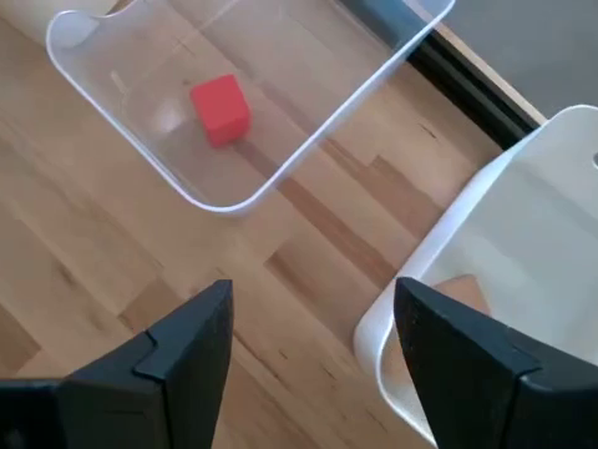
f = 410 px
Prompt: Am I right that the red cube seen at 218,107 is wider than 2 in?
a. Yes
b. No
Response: b

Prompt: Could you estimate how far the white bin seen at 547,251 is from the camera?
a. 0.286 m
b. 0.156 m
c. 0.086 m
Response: a

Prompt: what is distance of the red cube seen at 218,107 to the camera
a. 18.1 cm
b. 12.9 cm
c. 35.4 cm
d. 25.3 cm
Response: d

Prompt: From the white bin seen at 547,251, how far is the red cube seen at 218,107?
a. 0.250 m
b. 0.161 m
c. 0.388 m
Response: a

